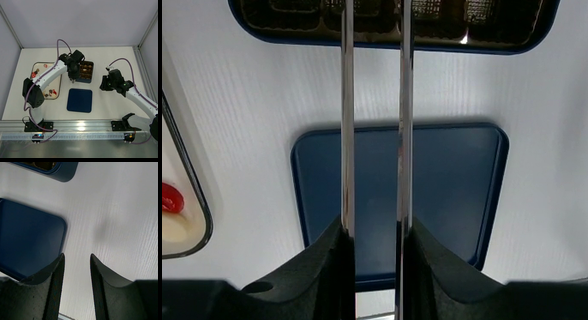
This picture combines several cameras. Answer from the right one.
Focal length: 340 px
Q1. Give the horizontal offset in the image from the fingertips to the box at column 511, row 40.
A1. 3.3 inches right

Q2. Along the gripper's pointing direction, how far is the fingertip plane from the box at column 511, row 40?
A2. Roughly 4.7 inches

